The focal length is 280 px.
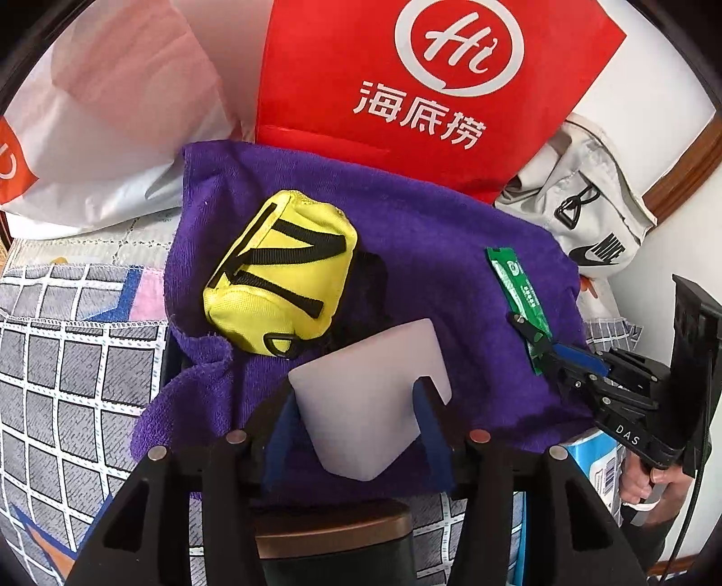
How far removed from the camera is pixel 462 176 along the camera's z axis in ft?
0.666

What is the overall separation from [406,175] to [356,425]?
0.618 feet

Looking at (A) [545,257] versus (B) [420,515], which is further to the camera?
(A) [545,257]

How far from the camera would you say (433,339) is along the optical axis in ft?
0.458

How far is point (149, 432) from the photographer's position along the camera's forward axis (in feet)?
0.271

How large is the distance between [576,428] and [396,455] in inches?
6.60

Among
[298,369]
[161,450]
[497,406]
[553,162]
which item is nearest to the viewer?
[161,450]

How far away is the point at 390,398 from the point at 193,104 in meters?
0.202

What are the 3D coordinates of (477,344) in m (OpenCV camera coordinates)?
(0.089, 0.023, 0.192)

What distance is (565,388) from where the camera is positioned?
6.62 inches

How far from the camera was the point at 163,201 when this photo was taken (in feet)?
0.463

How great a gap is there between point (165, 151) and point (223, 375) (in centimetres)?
13.7

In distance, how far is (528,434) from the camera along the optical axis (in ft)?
0.522

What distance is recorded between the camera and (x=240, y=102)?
149mm

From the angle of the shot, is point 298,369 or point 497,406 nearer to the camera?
point 298,369

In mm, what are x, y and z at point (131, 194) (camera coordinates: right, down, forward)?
(-141, -74, 119)

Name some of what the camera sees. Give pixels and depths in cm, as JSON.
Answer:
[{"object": "purple towel", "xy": [428, 252], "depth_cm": 21.4}, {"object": "white sponge block", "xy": [366, 396], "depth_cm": 10.9}]

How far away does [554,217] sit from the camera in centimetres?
23.5
